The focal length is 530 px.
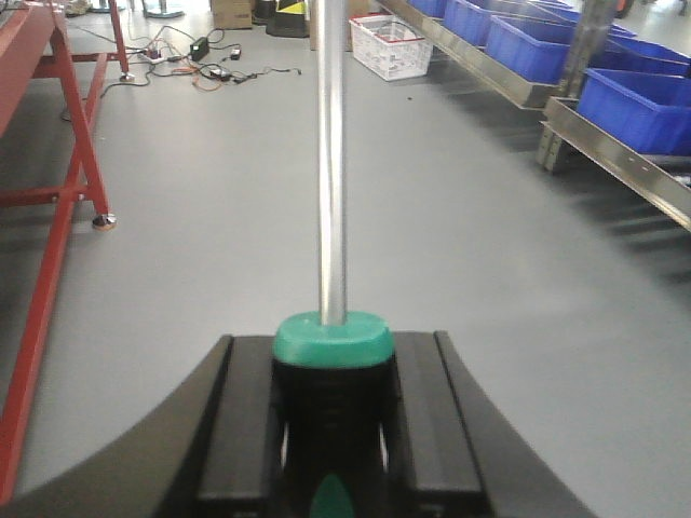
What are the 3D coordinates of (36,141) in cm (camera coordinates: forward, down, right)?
(234.1, -41.3, -130.4)

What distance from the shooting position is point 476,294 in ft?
5.556

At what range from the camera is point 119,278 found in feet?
5.462

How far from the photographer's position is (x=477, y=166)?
2.354m

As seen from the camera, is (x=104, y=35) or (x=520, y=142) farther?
(x=104, y=35)

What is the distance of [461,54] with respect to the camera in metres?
2.552

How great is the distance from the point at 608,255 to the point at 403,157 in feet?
3.043

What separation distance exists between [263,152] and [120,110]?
82.5 cm

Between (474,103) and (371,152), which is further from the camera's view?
(474,103)

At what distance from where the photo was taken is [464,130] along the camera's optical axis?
2.645 m

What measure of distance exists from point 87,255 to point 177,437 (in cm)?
184.9

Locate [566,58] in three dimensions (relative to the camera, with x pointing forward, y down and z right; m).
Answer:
(2.123, -0.702, 0.913)

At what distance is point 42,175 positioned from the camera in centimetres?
212.2

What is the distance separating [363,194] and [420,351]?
2033 mm

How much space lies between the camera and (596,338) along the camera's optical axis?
1.571 metres

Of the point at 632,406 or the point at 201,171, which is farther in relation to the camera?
the point at 201,171

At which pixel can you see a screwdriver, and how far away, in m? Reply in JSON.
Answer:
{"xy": [332, 163], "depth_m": 0.102}

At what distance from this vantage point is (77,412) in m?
1.285
